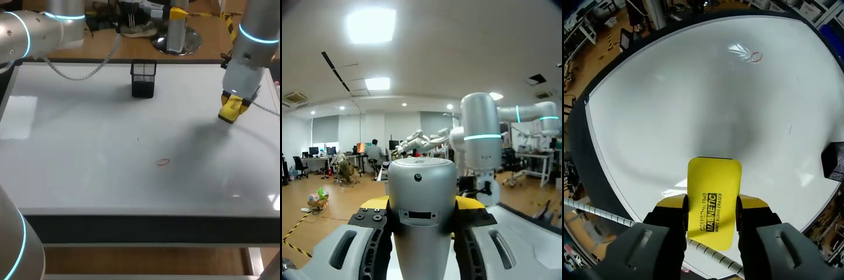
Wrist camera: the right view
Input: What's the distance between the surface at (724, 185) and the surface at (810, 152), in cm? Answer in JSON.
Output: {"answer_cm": 22}
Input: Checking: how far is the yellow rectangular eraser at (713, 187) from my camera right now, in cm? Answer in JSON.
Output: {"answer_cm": 9}
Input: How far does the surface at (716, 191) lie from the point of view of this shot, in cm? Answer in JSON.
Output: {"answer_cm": 9}
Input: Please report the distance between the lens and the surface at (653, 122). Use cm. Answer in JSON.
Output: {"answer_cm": 19}
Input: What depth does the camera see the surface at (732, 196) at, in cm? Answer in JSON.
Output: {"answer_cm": 9}
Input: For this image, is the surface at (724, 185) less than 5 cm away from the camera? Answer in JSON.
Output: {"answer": false}
